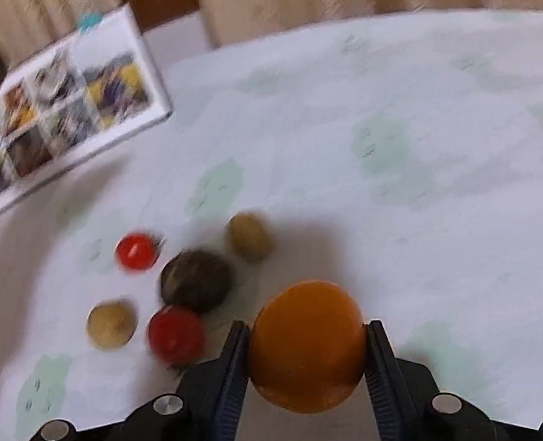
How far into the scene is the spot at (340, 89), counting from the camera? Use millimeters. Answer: 337
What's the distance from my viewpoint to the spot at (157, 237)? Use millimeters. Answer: 258
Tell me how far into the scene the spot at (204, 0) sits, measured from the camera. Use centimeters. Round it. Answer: 56
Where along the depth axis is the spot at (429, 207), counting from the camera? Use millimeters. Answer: 203
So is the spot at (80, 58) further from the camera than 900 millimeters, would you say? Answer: no
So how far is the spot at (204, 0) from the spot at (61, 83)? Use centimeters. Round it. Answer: 31
